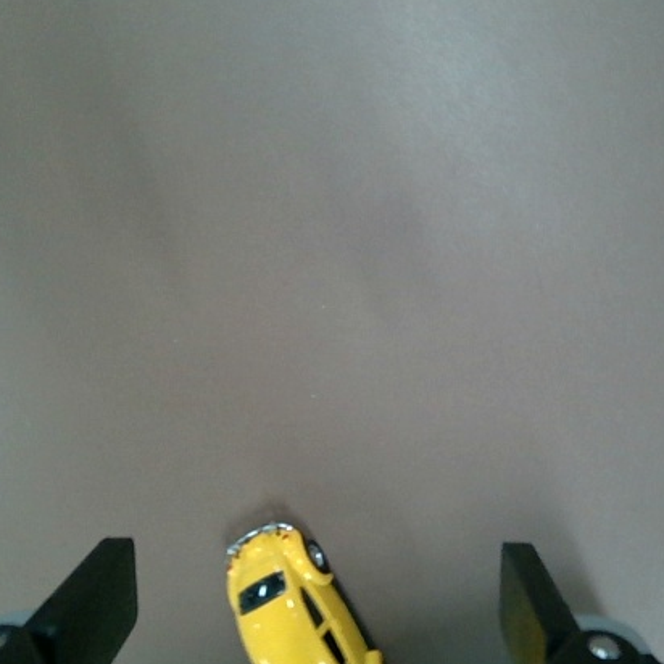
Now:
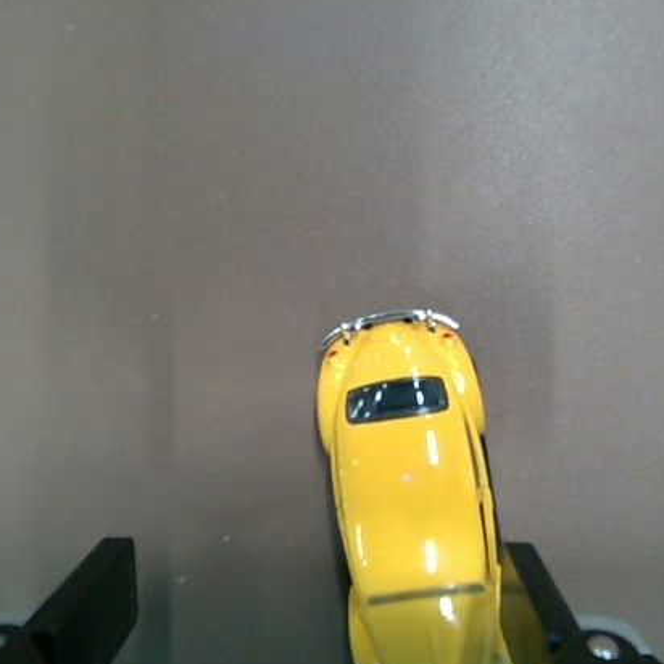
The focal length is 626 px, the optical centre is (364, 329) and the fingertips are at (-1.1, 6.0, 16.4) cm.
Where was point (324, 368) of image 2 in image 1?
[228, 578]
